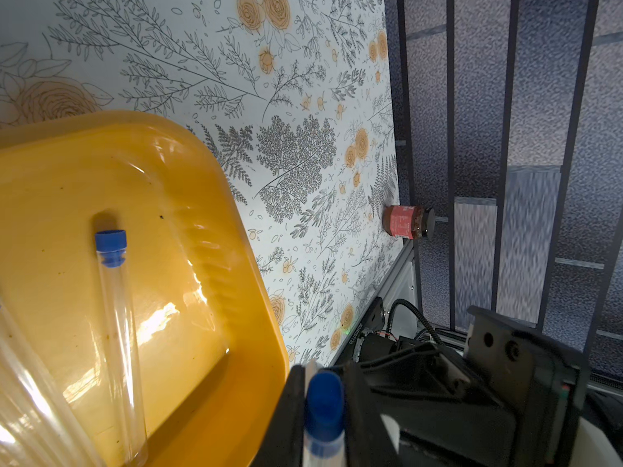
Q: Which object has the greater depth, the blue cap located at 326,390 or the small can located at 409,221? Reply in plain English.
A: Farther: the small can
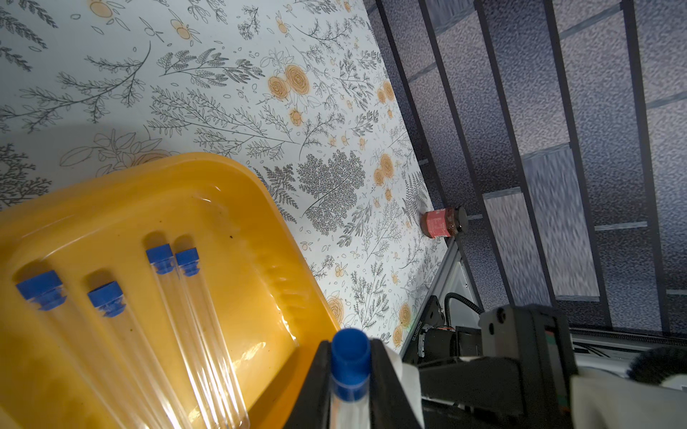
Q: Which object has the greater depth, the small jar located at 444,222 or the glossy yellow plastic tray located at 189,200? Reply in plain English.
A: Farther: the small jar
